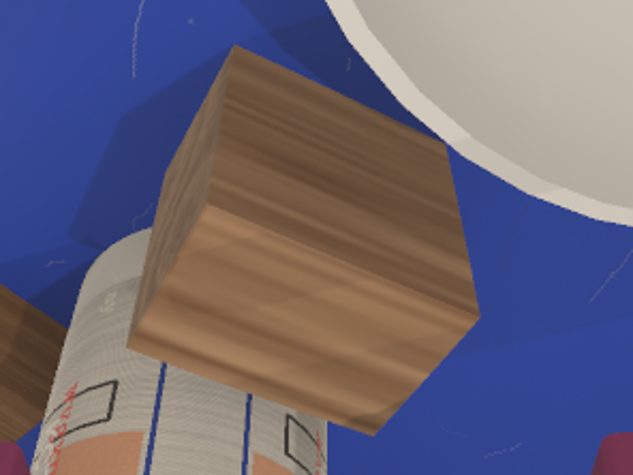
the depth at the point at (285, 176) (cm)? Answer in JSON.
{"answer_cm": 13.3}
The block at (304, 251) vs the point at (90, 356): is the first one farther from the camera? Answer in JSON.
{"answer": false}
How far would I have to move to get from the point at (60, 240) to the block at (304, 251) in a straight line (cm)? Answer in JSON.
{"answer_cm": 7.9}
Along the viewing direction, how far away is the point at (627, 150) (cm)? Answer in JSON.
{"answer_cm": 13.5}
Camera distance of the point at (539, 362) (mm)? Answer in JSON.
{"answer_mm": 205}
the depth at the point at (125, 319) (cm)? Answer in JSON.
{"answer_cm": 16.0}
